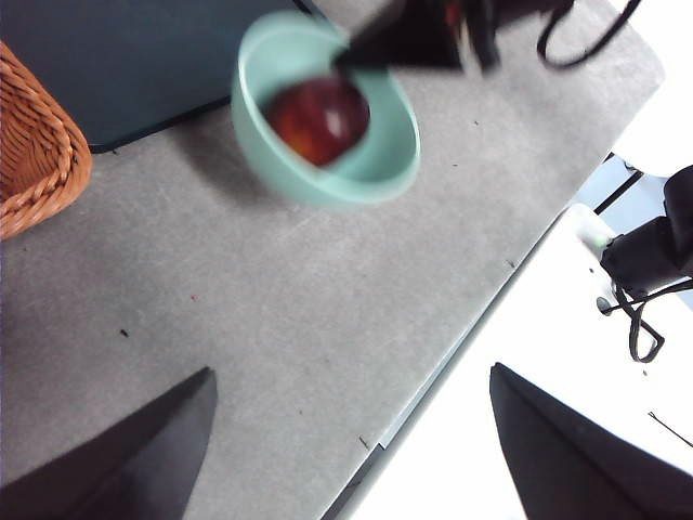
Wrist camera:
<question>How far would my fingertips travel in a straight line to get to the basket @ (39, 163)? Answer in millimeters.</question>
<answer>223</answer>
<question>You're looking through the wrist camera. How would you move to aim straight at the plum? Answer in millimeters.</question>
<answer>left: 22, up: 47</answer>
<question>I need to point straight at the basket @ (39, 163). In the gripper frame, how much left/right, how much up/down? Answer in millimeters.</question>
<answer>left: 163, up: 29</answer>
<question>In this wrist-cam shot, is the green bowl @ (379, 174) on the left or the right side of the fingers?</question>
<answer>right</answer>
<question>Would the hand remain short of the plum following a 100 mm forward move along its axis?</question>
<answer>Yes</answer>
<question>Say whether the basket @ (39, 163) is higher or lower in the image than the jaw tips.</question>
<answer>Higher</answer>
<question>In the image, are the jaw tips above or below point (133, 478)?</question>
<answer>Above</answer>
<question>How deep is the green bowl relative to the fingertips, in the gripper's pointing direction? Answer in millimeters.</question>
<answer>237</answer>
